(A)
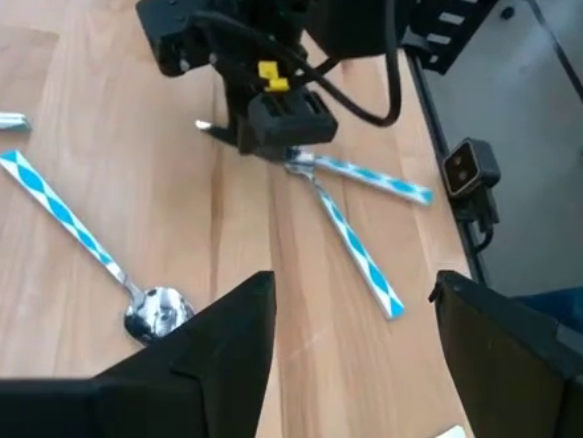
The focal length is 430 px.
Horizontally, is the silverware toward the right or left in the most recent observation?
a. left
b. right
a. left

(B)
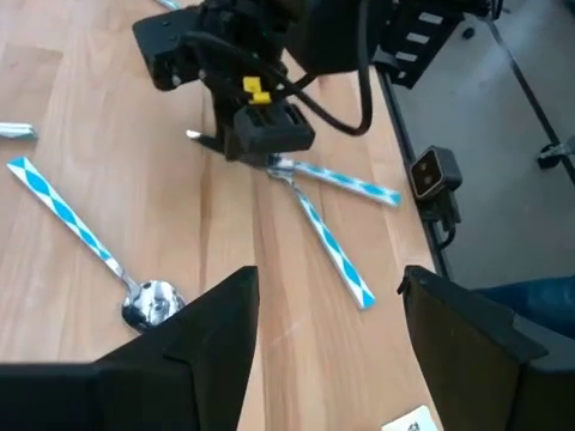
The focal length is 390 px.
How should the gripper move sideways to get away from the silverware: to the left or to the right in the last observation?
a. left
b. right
b. right

